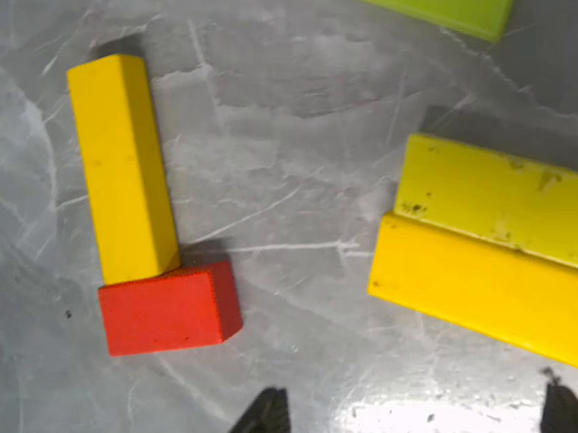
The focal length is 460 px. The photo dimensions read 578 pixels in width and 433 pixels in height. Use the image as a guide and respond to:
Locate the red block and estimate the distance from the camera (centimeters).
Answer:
(167,309), 21.9 centimeters

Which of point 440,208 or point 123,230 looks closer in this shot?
point 440,208

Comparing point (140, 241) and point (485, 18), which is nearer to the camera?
point (485, 18)

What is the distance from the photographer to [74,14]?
241mm

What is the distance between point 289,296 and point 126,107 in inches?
4.06

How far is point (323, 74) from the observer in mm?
187

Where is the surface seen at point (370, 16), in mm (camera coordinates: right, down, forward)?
(33, -74, 174)

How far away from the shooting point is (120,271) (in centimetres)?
22.9

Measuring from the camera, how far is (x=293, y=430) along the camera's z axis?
0.22m

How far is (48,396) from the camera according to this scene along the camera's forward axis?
282mm

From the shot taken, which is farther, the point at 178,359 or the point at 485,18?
the point at 178,359

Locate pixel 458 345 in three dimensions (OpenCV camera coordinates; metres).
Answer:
(0.067, 0.047, 0.177)

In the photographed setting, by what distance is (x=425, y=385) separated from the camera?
0.610 ft

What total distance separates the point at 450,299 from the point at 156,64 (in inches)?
6.34

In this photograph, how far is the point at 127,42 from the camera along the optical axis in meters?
0.23

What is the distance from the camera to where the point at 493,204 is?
15.1 cm

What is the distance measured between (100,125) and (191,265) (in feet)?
0.23

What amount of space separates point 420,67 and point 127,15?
0.14 metres
